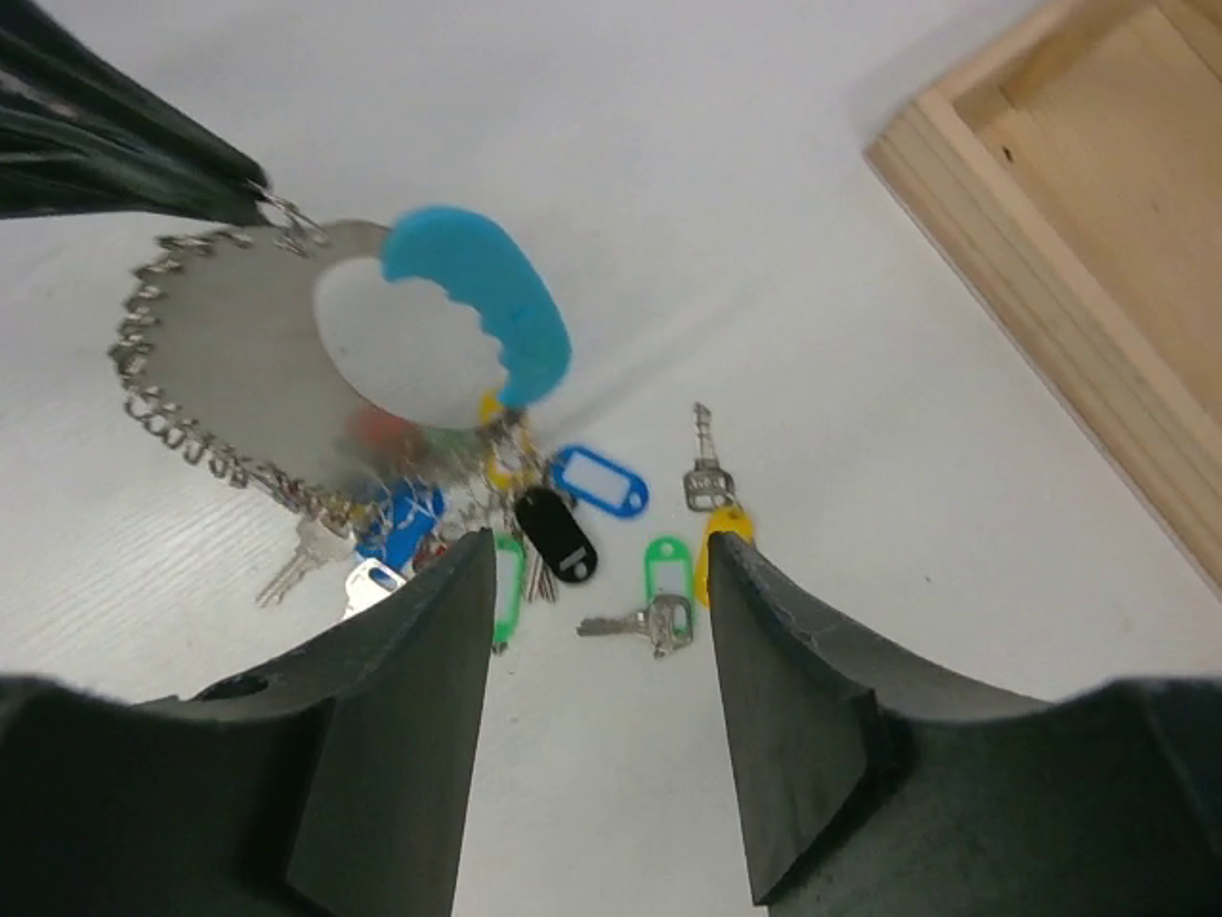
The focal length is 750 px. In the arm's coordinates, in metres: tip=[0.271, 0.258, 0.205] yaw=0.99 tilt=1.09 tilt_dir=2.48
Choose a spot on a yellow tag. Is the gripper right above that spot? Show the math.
Yellow tag: at (516, 482)
Where the gripper would land: (543, 580)
Error right in the picture ~ -0.013 m
Error up in the picture ~ 0.044 m
Picture right, in the arm's axes = (cos(yaw), sin(yaw)) = (cos(0.99), sin(0.99)) = (0.549, 0.836)
Picture up, in the arm's axes = (-sin(yaw), cos(yaw)) = (-0.836, 0.549)
Move = error right * picture right + error up * picture up = -0.013 * (0.549, 0.836) + 0.044 * (-0.836, 0.549) = (-0.044, 0.013) m
Goal = tip + move = (0.271, 0.258) + (-0.044, 0.013) = (0.227, 0.271) m
Distance to move = sqrt((-0.044)**2 + 0.013**2) = 0.046 m
Lined up (within 0.02 m)? 0.046 >= 0.02, so no
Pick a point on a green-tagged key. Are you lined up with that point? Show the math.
Green-tagged key: at (669, 558)
Where the gripper would land: (543, 580)
Error right in the picture ~ 0.058 m
Error up in the picture ~ 0.010 m
Picture right, in the arm's axes = (cos(yaw), sin(yaw)) = (cos(0.99), sin(0.99)) = (0.549, 0.836)
Picture up, in the arm's axes = (-sin(yaw), cos(yaw)) = (-0.836, 0.549)
Move = error right * picture right + error up * picture up = 0.058 * (0.549, 0.836) + 0.010 * (-0.836, 0.549) = (0.023, 0.054) m
Goal = tip + move = (0.271, 0.258) + (0.023, 0.054) = (0.294, 0.312) m
Distance to move = sqrt(0.023**2 + 0.054**2) = 0.059 m
Lined up (within 0.02 m)? 0.059 >= 0.02, so no
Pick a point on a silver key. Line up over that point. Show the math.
Silver key: at (707, 486)
Where the gripper would land: (543, 580)
Error right in the picture ~ 0.077 m
Error up in the picture ~ 0.045 m
Picture right, in the arm's axes = (cos(yaw), sin(yaw)) = (cos(0.99), sin(0.99)) = (0.549, 0.836)
Picture up, in the arm's axes = (-sin(yaw), cos(yaw)) = (-0.836, 0.549)
Move = error right * picture right + error up * picture up = 0.077 * (0.549, 0.836) + 0.045 * (-0.836, 0.549) = (0.005, 0.089) m
Goal = tip + move = (0.271, 0.258) + (0.005, 0.089) = (0.276, 0.347) m
Distance to move = sqrt(0.005**2 + 0.089**2) = 0.089 m
Lined up before the move (within 0.02 m)? 0.089 >= 0.02, so no
